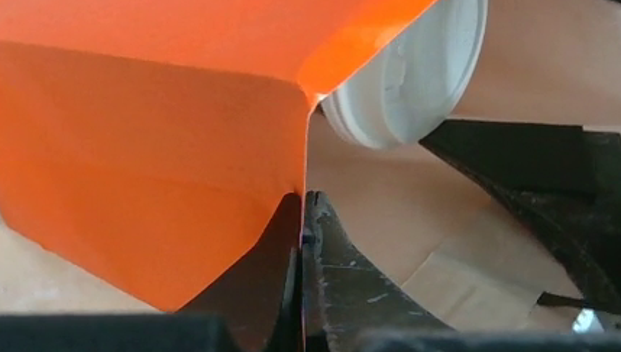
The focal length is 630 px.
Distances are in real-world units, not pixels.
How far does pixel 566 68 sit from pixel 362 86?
10.2 cm

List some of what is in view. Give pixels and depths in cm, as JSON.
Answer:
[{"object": "bag", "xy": [158, 83], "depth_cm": 15.2}, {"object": "lid", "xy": [410, 76], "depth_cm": 23.4}]

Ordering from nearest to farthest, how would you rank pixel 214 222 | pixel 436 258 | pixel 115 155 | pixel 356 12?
pixel 356 12
pixel 214 222
pixel 115 155
pixel 436 258

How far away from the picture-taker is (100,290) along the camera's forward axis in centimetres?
34.9

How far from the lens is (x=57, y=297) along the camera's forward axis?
335mm

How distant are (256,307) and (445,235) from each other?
0.163 meters

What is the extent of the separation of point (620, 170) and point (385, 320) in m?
0.179

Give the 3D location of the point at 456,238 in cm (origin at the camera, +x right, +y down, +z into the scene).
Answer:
(5.3, 2.2, 23.2)

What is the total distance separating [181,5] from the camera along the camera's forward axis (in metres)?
0.184

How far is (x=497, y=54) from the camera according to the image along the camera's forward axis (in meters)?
0.274

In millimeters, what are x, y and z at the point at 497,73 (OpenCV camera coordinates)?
(82, -46, 274)

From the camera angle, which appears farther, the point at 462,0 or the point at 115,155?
the point at 462,0

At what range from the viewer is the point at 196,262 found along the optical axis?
0.623ft

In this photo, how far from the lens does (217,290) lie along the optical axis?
90mm

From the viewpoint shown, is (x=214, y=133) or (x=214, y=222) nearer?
(x=214, y=133)

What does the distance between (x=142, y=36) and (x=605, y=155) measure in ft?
0.558

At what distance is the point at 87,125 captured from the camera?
0.626 ft

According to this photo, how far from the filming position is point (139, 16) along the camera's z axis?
7.28 inches
